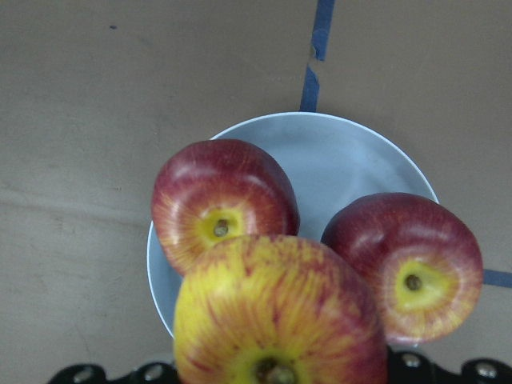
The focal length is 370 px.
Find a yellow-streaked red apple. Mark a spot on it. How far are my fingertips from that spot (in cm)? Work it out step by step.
Where the fingertips would meet: pixel (285, 328), depth ≈ 16.0 cm
Yellow-streaked red apple: pixel (221, 190), depth ≈ 16.7 cm
Ahead = object depth - fingertip depth = 16.7 - 16.0 = 0.7 cm
Right of the fingertips ≈ -2.9 cm
Down from the fingertips ≈ -6.0 cm
Distance = sqrt(ahead^2 + right^2 + down^2) = sqrt(0.7^2 + (-2.9)^2 + (-6.0)^2) = 6.7 cm
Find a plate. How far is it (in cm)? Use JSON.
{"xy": [337, 162], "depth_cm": 22.5}
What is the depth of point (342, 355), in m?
0.102
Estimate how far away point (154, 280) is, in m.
0.230
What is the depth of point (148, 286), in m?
0.250
